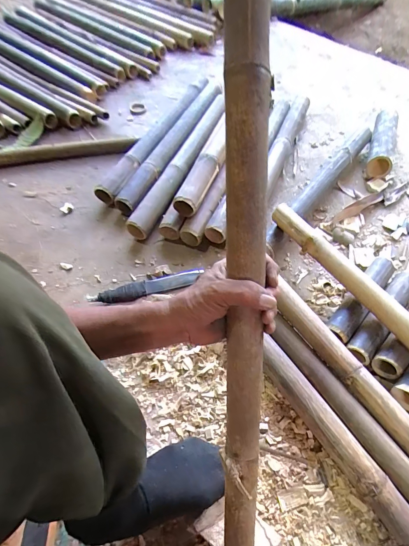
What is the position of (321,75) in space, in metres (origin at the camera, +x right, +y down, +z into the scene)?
(0.455, -0.729, 1.238)

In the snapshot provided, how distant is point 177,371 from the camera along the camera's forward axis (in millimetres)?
605

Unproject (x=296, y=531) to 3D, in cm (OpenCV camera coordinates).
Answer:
(14.9, 42.0, 42.0)

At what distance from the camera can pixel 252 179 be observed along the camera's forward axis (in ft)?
1.075

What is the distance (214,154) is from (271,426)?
0.716m

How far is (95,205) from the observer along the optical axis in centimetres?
90.5

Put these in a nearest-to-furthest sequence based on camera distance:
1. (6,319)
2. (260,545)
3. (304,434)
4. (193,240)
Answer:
(6,319) → (260,545) → (304,434) → (193,240)

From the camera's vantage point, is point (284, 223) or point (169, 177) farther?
point (169, 177)

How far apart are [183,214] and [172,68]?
2.700 feet

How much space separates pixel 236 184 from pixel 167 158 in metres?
0.658

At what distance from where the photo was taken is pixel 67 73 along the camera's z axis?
1234 millimetres

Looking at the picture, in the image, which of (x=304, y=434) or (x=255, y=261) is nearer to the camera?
(x=255, y=261)

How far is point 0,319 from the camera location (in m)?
0.148

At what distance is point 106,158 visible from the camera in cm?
101.0

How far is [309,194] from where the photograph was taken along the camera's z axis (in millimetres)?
817

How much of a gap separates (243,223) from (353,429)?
0.408 m

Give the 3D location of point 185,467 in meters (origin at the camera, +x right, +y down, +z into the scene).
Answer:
(-0.029, 0.297, 0.430)

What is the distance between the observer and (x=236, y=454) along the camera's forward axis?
0.349m

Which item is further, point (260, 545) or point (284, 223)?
point (284, 223)

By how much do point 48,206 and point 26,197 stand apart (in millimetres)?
73

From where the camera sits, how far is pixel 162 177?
86.5cm

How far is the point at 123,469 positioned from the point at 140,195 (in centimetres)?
68.7

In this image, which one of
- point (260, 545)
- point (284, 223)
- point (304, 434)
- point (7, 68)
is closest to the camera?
point (260, 545)
